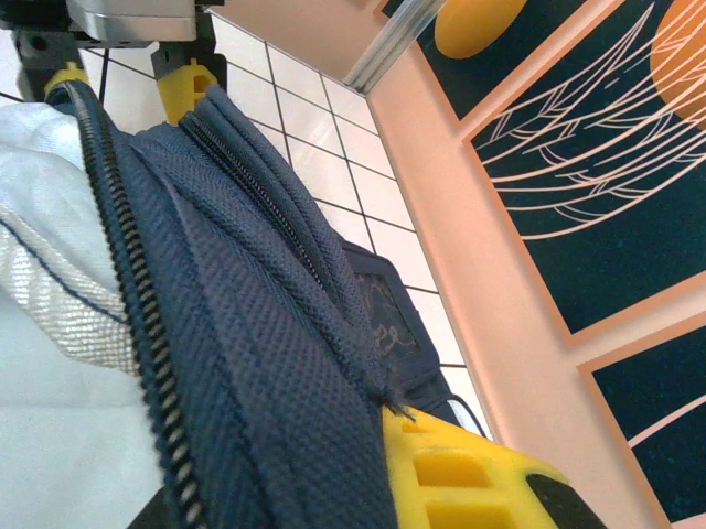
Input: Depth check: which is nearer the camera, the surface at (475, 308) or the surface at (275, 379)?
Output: the surface at (275, 379)
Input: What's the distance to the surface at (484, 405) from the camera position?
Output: about 51.4 cm
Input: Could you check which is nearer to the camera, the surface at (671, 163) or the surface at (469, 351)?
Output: the surface at (671, 163)
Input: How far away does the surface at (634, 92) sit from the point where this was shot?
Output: about 46.5 cm
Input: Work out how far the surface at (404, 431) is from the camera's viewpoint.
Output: about 7.6 cm
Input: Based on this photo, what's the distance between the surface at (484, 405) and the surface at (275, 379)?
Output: about 50.7 cm
